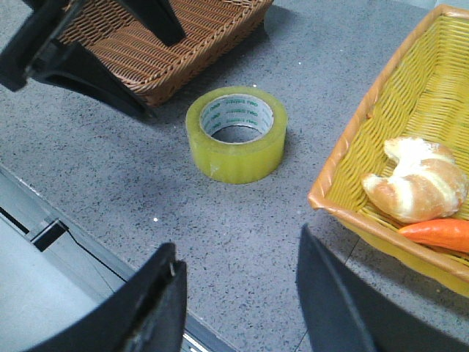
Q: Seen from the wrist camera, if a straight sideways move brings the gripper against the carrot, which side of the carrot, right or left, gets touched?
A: left
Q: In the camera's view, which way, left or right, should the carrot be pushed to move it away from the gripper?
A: right
